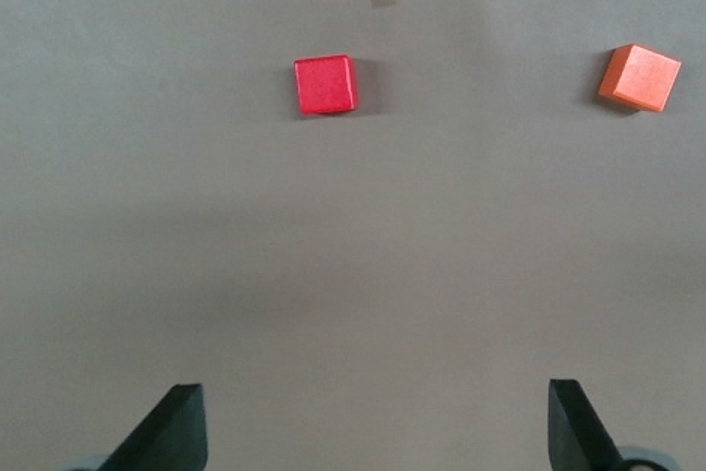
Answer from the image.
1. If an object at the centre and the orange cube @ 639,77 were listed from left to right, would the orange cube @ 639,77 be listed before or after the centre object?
after
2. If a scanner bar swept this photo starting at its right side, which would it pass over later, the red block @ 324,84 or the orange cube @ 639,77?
the red block
